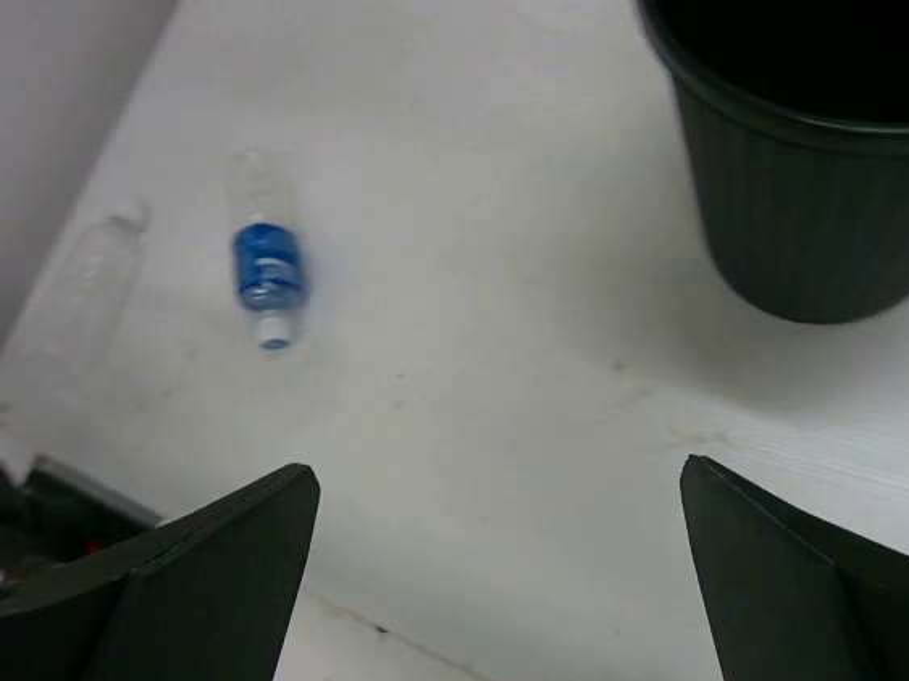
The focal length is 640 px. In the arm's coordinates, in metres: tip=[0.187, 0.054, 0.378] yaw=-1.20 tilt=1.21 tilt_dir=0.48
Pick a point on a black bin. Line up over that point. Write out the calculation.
Black bin: at (856, 137)
Where the gripper would land: (646, 560)
Error right in the picture ≈ 0.115 m
Error up in the picture ≈ 0.138 m
Picture right, in the arm's axes = (cos(yaw), sin(yaw)) = (cos(-1.20), sin(-1.20)) = (0.362, -0.932)
Picture up, in the arm's axes = (-sin(yaw), cos(yaw)) = (0.932, 0.362)
Move = error right × picture right + error up × picture up = 0.115 × (0.362, -0.932) + 0.138 × (0.932, 0.362) = (0.170, -0.057) m
Target = tip + move = (0.187, 0.054) + (0.170, -0.057) = (0.357, -0.003) m
Length of the move = √(0.170² + (-0.057)²) = 0.179 m
Already lined up (within 0.02 m)? 0.179 ≥ 0.02, so no
